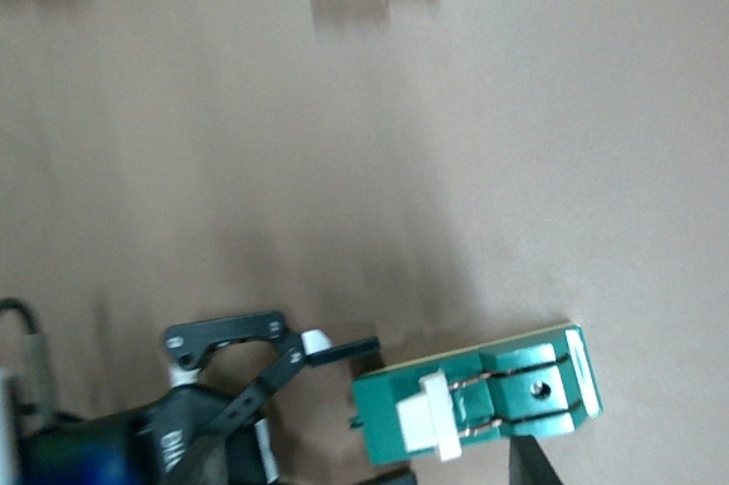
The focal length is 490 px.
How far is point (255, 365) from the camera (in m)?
0.281
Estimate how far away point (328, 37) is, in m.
0.283
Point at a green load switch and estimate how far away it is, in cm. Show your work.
Pixel: (527, 385)
Edge pixels: (357, 427), (591, 372)
Size in pixels = sqrt((591 - 357)^2 + (427 - 372)^2) = 240 px
Actual size ≈ 11.6 cm
Depth = focal length * actual size / size in pixels = 490 * 11.6 / 240 = 23.7 cm
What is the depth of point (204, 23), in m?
0.294
